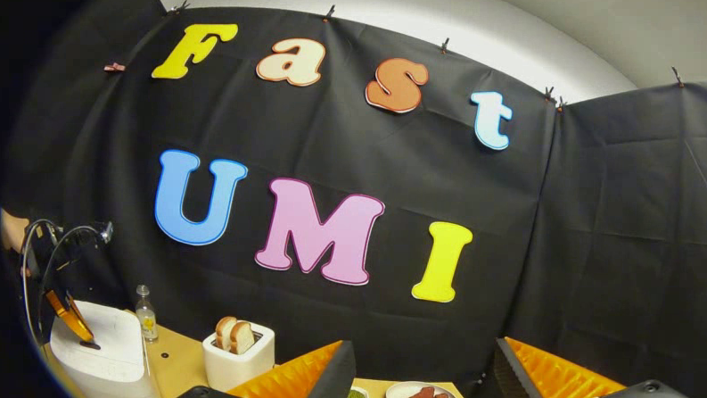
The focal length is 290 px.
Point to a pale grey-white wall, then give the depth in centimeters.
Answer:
(405, 4), 106.9 centimeters

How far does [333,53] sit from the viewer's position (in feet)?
3.072

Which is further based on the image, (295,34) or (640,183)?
(295,34)

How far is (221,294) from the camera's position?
2.615ft

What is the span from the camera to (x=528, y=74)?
3.705ft

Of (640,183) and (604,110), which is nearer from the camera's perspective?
(640,183)

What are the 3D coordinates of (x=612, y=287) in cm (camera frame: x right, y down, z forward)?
(76.7, 30.6, 56.4)

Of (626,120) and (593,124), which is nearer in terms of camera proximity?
(626,120)

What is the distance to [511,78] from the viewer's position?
1.045m

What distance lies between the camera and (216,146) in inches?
33.50

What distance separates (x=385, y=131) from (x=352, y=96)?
0.181m

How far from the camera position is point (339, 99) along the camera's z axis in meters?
0.911

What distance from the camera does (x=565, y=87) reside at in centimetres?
118.0

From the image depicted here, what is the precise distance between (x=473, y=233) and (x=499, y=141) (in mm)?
422

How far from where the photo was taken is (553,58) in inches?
47.41

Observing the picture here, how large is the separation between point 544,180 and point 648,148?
0.497 m

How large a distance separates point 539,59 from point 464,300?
1.483 meters

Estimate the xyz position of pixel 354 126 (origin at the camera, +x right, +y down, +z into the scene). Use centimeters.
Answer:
(-0.5, -26.7, 91.1)
